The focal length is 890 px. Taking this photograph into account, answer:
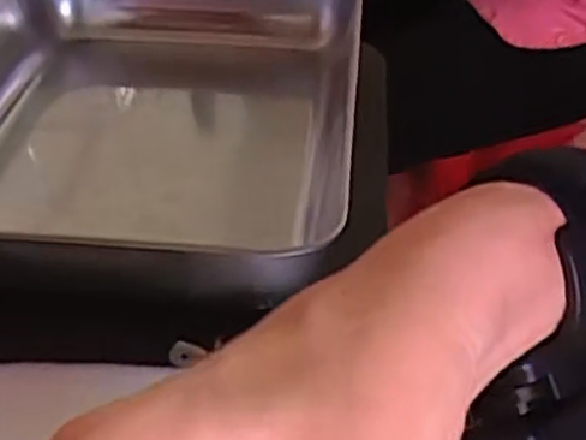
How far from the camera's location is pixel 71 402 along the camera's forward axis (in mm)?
308

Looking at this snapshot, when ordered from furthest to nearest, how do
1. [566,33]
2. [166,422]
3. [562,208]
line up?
[566,33] > [562,208] > [166,422]

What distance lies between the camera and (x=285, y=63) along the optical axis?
1.771 ft

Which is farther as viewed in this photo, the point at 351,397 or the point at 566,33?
the point at 566,33

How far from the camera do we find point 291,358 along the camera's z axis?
0.171 meters

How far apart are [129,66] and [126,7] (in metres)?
0.043

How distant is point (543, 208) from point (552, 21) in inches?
29.69

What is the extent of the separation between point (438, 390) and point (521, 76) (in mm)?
933

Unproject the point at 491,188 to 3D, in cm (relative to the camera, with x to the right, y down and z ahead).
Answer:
(5.0, -0.8, 22.2)

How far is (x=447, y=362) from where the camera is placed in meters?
0.181

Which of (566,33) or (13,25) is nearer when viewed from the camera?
(13,25)

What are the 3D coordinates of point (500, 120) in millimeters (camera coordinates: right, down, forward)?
(255, -122, 1085)

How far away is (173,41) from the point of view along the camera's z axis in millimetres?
526

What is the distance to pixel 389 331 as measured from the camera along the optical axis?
179mm

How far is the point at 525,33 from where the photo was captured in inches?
36.38

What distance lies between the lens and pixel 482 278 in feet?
0.653

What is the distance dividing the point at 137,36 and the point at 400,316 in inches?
15.12

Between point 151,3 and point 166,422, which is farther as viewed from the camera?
point 151,3

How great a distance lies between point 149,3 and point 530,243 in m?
0.359

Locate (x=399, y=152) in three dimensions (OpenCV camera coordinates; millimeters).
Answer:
(126, -81, 1048)

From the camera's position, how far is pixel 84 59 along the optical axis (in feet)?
1.764

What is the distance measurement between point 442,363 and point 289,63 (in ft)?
1.253

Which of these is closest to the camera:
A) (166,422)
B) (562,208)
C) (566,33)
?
(166,422)
